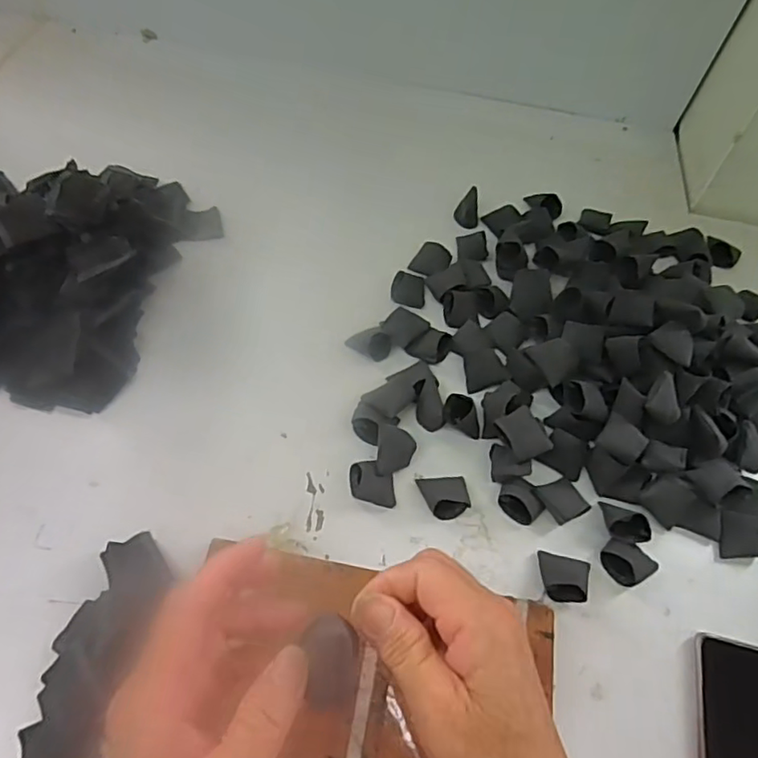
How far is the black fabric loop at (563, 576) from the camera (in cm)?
46.4
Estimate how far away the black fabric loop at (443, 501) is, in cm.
49.0
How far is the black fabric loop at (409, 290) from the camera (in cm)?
61.3
